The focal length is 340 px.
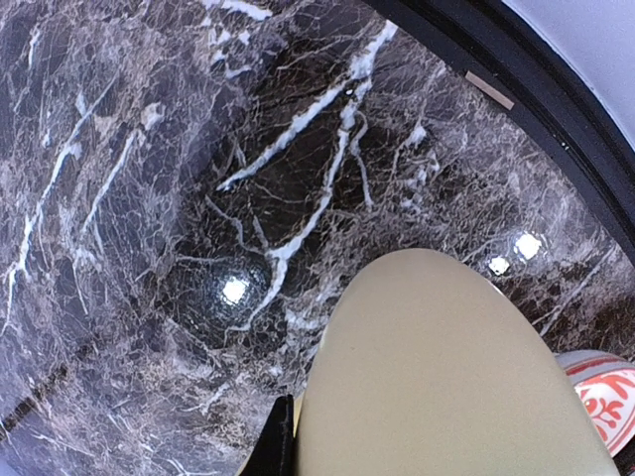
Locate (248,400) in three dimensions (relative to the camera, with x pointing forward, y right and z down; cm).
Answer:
(21.6, -4.1, 11.2)

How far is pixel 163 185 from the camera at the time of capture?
0.17 meters

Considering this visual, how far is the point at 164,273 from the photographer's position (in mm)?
191

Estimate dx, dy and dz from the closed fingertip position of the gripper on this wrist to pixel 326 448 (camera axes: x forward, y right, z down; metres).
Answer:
(-0.036, 0.003, -0.011)

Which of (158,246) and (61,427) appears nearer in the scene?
(158,246)

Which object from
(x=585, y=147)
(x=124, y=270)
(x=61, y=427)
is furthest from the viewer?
(x=61, y=427)

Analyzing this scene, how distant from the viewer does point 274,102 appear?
0.494 ft

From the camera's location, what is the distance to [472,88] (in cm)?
13.4

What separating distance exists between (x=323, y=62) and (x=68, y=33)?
16.4 cm

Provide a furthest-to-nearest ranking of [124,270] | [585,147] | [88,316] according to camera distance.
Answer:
[88,316] → [124,270] → [585,147]

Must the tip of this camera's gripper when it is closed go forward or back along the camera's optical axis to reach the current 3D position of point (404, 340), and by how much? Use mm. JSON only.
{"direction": "back", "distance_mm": 20}

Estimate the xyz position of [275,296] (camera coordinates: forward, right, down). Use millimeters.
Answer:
(184, -18, 31)

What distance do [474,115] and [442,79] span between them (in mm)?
23

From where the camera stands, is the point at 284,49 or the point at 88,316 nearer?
the point at 284,49

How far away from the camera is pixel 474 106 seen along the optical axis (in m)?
0.14

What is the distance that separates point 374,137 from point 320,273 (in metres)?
0.07

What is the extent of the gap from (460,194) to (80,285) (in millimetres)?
251

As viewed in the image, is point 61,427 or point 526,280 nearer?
point 526,280

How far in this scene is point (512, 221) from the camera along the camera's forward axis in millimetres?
151

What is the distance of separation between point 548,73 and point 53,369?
45.4 centimetres

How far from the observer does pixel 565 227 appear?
0.482 feet

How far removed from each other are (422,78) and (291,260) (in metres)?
0.11

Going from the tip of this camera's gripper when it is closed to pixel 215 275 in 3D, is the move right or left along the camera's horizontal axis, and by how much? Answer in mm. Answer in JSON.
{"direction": "left", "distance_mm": 52}

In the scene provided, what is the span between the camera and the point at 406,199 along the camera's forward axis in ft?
0.51

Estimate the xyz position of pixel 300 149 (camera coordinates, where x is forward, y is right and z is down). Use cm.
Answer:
(15.6, -0.4, -4.2)

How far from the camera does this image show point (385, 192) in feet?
0.52

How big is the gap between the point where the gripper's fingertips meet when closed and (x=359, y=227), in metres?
0.10
